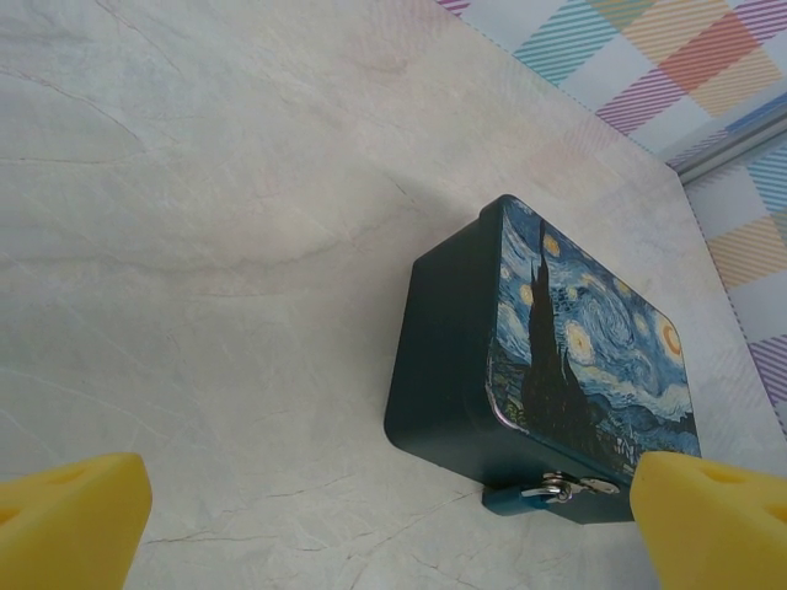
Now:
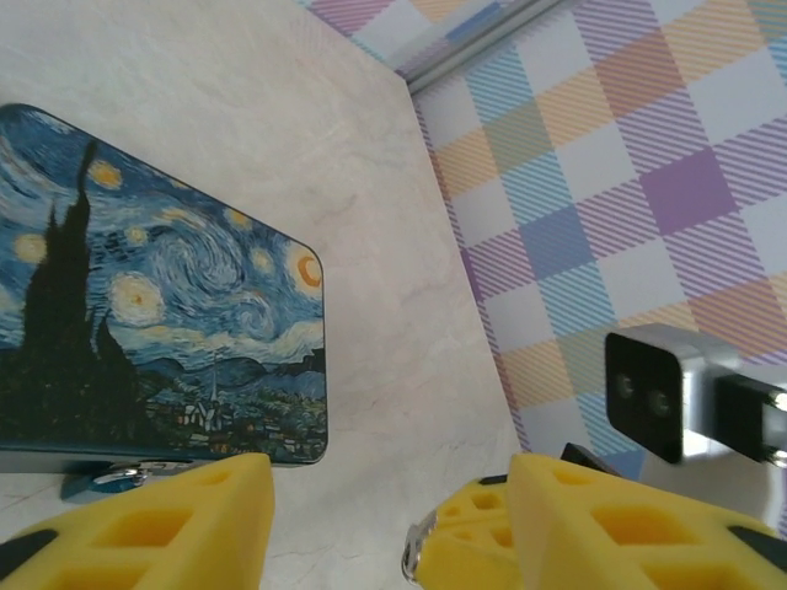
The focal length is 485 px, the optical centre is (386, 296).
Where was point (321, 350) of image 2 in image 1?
[691, 415]
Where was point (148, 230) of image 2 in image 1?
[577, 289]
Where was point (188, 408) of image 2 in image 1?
[618, 440]
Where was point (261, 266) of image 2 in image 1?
[641, 329]
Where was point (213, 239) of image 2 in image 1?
[611, 301]
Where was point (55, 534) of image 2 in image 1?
on the gripper
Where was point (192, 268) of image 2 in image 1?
[603, 324]
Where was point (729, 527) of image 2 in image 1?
on the gripper
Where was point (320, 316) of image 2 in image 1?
[685, 382]
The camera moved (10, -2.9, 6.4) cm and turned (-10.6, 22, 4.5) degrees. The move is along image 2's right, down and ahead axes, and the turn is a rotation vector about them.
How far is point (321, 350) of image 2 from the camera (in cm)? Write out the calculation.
Match in image 1: (691, 415)
Lens distortion: small
Without the rotation = (691, 415) rotated by (10.6, -22, -4.5) degrees = (473, 299)
Disparity in x = 473 - 321 = 152 px
Pixels from centre = 473 - 386 = 87 px
Depth = (focal length · move right - pixels from centre · move ahead) / disparity = (485 · 10 - 87 · 6.4) / 152 = (4850 - 556.8) / 152 = 4293.2 / 152 = 28.2 cm
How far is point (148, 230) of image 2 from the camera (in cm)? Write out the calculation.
Match in image 1: (577, 289)
Lens distortion: small
Without the rotation = (577, 289) rotated by (10.6, -22, -4.5) degrees = (379, 193)
Disparity in x = 379 - 148 = 231 px
Pixels from centre = 379 - 386 = -7 px
Depth = (focal length · move right - pixels from centre · move ahead) / disparity = (485 · 10 - (-7) · 6.4) / 231 = (4850 - (-44.8)) / 231 = 4894.8 / 231 = 21.2 cm
